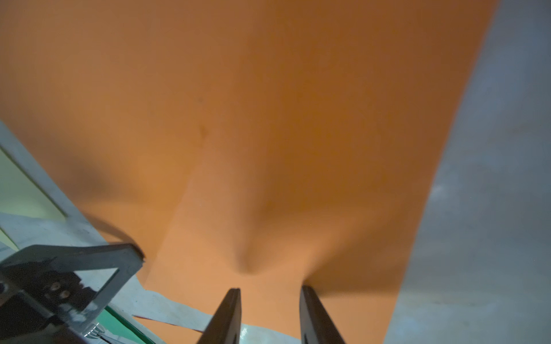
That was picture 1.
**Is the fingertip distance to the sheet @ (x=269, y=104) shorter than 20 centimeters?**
yep

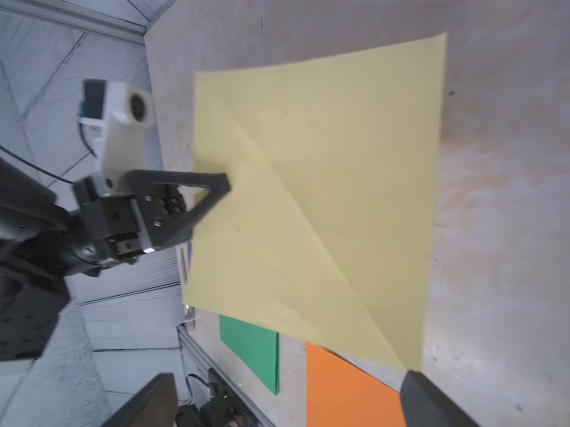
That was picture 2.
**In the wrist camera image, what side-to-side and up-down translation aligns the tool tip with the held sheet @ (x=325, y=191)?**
right: 2.2 centimeters; up: 3.5 centimeters

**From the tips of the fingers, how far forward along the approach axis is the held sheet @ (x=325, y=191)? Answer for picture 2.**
around 10.3 centimeters

